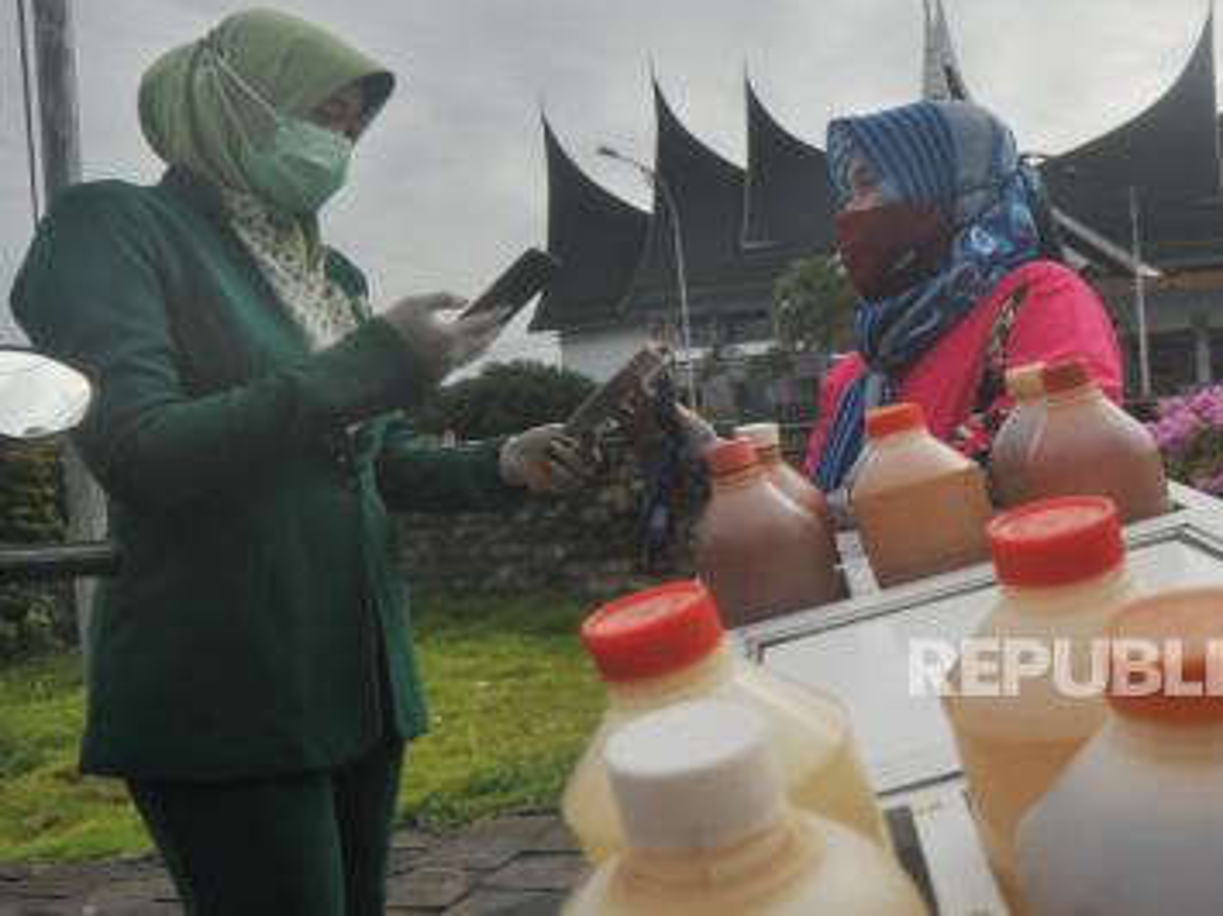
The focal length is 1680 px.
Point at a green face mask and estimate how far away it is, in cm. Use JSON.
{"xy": [294, 160], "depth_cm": 169.7}
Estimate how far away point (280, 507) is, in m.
1.560
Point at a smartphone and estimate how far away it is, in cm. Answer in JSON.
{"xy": [618, 390], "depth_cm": 152.1}
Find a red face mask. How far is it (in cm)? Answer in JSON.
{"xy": [890, 246], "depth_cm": 199.7}
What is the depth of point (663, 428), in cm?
162.8
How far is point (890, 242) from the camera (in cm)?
199.6
